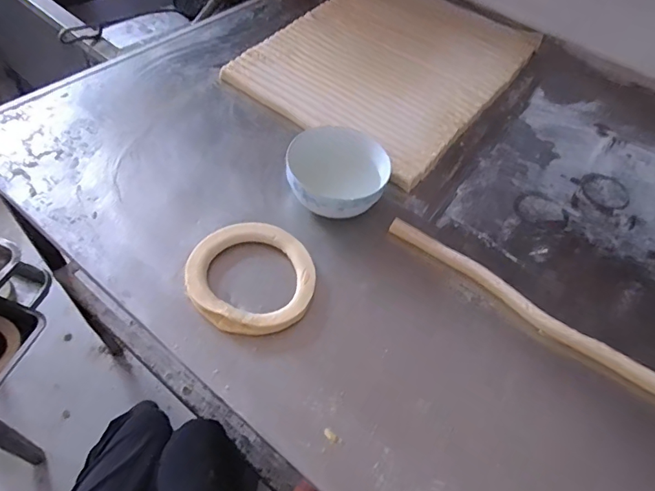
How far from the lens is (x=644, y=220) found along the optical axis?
739 mm

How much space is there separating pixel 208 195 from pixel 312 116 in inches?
9.79

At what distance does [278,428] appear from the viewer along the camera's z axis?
1.568ft

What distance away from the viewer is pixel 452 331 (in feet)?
1.883

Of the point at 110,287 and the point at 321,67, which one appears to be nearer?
the point at 110,287

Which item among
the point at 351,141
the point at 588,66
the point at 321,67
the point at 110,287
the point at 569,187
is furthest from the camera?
the point at 588,66

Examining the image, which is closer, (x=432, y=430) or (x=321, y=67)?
(x=432, y=430)

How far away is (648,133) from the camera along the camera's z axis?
0.908m

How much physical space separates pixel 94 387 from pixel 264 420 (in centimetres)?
102.7

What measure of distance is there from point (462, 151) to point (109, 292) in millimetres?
602

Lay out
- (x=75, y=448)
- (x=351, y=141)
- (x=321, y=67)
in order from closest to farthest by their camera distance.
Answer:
(x=351, y=141), (x=321, y=67), (x=75, y=448)

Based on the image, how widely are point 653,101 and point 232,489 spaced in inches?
44.78

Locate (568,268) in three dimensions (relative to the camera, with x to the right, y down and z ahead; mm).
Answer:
(350, 33, 662)

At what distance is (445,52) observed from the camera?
38.27 inches

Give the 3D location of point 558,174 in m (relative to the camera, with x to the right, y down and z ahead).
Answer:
(0.402, -0.124, 0.791)

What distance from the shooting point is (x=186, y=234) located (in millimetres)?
632

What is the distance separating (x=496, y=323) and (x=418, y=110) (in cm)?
43.1

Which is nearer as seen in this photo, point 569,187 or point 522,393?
point 522,393

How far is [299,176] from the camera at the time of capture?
2.130ft

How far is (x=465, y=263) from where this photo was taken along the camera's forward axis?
62.3 centimetres

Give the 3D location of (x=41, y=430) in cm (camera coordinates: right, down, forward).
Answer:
(-76.0, 49.2, 119.6)

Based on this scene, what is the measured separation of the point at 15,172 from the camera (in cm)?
65.5

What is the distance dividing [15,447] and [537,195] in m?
1.215
